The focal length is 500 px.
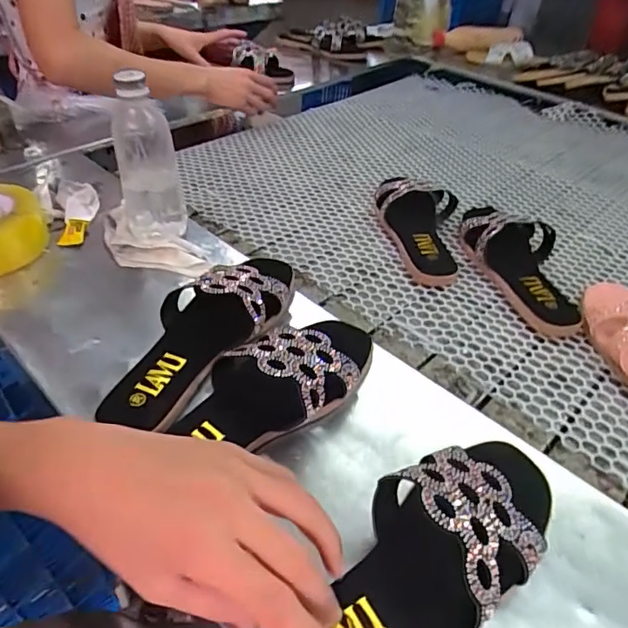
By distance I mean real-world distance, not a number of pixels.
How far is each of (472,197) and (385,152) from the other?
0.675 ft

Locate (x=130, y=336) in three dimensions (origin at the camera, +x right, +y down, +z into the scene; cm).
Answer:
(-17.3, 2.1, 47.2)

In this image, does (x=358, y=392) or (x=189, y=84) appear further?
(x=189, y=84)

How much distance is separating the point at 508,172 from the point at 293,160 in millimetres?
356

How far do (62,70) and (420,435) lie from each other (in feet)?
2.75

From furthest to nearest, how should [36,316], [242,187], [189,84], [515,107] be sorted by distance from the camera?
1. [515,107]
2. [189,84]
3. [242,187]
4. [36,316]

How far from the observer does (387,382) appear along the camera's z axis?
43.4 cm

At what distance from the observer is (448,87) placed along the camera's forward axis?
110.8cm

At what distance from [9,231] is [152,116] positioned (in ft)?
0.68

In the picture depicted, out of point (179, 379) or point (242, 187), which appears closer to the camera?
point (179, 379)

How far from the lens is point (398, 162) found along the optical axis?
2.753 ft

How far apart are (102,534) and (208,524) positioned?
0.06 meters

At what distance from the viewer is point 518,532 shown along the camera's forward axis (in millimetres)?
300

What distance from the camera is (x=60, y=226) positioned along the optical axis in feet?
2.00

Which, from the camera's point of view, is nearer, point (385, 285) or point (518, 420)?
point (518, 420)

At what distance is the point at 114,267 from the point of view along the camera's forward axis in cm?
55.0

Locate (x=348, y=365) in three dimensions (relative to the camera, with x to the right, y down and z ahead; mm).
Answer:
(28, 41, 399)

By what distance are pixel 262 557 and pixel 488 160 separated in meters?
0.76

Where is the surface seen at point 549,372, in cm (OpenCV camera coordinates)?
(22.9, 5.7, 48.5)

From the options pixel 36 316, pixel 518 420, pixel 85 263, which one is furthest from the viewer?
pixel 85 263

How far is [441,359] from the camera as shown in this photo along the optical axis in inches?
19.33

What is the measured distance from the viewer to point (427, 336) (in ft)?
1.70

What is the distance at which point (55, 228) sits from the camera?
60.8 centimetres
